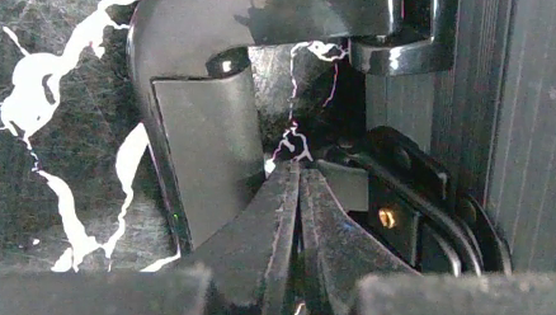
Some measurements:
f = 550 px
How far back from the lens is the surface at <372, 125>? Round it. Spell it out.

fifteen centimetres

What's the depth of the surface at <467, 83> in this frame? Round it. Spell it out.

eleven centimetres

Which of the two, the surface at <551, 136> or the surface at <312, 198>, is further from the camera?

the surface at <312, 198>

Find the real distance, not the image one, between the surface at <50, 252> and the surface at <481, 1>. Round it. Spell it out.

twelve centimetres

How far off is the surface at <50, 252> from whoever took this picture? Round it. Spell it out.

fifteen centimetres

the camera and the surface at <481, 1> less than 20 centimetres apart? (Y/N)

Y

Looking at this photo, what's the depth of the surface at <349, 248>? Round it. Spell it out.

nine centimetres

